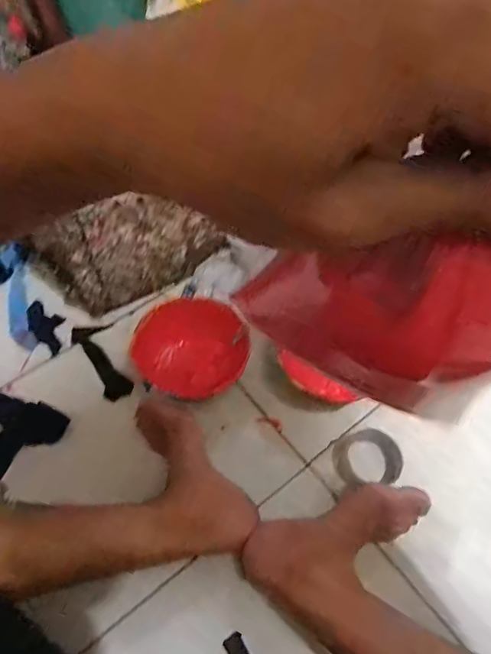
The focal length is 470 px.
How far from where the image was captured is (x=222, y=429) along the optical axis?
710 mm

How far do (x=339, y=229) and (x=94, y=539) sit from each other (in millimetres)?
522

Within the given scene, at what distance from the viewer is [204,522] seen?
58.5 centimetres

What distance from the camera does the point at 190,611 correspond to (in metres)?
0.593

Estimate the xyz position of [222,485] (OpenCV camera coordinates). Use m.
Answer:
(-0.030, 0.209, 0.626)

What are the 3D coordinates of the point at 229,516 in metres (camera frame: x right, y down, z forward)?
(-0.021, 0.239, 0.598)

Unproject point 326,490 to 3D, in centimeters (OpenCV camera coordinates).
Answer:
(11.4, 23.1, 67.1)

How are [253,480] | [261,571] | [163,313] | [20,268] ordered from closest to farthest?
[261,571] < [253,480] < [163,313] < [20,268]

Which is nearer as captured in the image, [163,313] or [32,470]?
[32,470]

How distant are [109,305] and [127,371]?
0.405 feet

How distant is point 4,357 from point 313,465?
24.98 inches

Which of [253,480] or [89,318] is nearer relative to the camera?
[253,480]

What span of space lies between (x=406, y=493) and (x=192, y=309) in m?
0.412

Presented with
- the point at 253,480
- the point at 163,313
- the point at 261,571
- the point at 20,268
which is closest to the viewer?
the point at 261,571

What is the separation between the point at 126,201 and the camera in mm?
660

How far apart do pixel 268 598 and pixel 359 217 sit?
58.1 cm

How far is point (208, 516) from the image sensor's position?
23.26 inches

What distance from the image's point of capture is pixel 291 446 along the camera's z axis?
0.715 meters

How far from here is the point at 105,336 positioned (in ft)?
2.669

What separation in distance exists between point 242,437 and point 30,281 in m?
0.472

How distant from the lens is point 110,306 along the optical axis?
0.818 m

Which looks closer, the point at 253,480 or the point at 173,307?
the point at 253,480

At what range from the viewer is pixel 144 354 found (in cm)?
76.1
